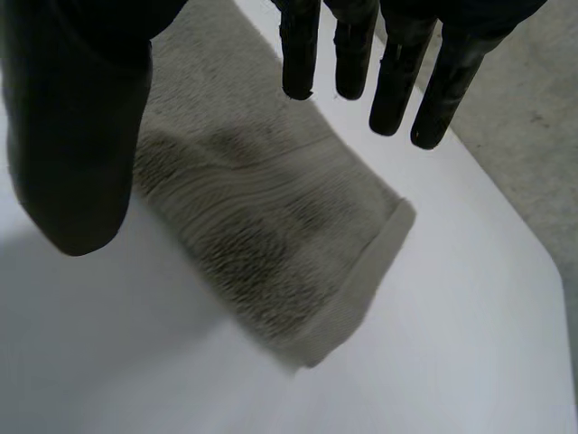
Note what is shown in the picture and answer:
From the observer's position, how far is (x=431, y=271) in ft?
1.10

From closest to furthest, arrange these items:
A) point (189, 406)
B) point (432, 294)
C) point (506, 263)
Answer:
point (189, 406) → point (432, 294) → point (506, 263)

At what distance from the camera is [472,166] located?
0.59 metres

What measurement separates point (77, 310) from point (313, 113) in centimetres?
25.3

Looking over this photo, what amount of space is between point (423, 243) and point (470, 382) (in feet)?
0.42

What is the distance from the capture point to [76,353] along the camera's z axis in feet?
0.46

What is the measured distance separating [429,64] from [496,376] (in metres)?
0.50

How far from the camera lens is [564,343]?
464mm

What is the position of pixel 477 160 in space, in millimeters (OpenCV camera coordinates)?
(336, -94, 620)

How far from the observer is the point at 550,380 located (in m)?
0.39

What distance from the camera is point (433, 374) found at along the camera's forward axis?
26.3cm

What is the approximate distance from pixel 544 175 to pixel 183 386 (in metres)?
0.65

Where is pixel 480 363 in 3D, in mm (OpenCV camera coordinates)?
(173, 133, 313)

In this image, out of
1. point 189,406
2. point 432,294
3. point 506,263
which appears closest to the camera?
point 189,406

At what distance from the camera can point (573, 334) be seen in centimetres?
49.5

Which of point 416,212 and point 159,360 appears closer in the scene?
point 159,360

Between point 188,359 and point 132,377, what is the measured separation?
0.084 ft

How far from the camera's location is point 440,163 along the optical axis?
49.8 centimetres

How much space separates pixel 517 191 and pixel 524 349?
1.068 ft

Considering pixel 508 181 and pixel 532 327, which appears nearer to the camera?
pixel 532 327

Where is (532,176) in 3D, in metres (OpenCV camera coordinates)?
(0.411, -0.062, 0.587)

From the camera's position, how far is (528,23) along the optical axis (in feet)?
1.70
